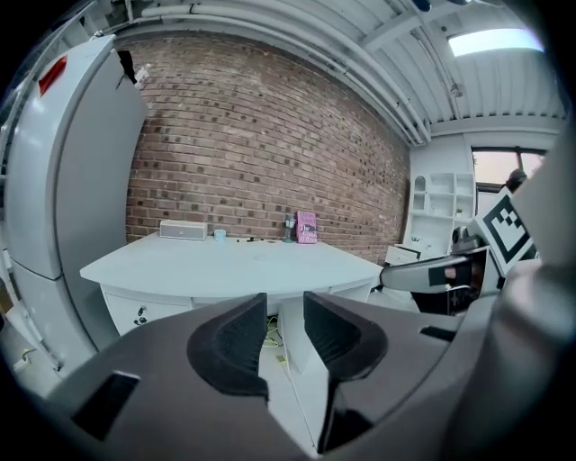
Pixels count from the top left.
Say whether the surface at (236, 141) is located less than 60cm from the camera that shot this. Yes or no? no
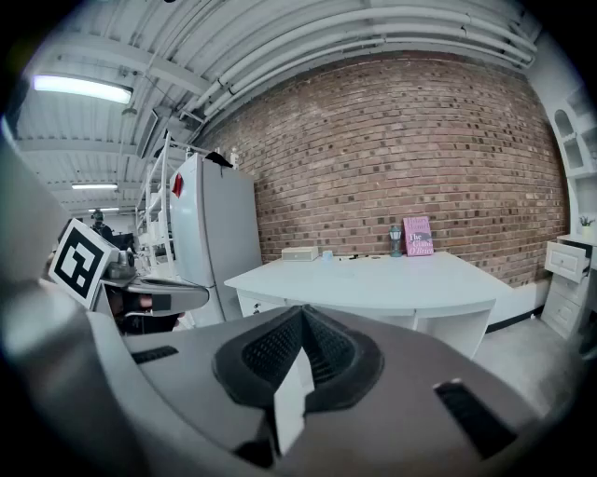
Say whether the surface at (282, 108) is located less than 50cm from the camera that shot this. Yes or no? no
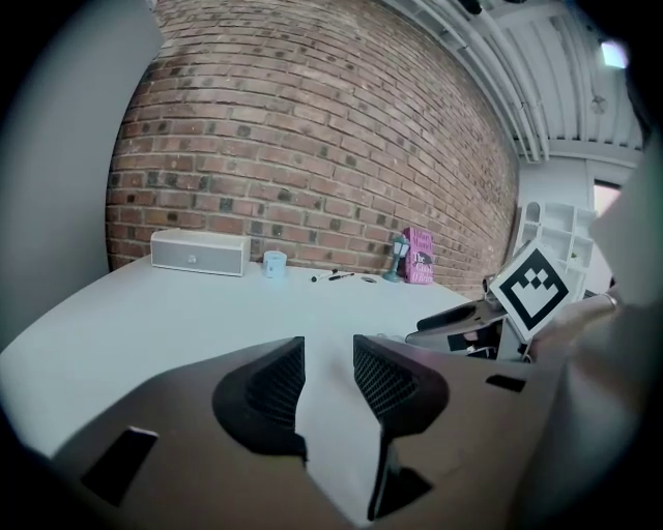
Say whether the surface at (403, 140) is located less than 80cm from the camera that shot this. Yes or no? yes
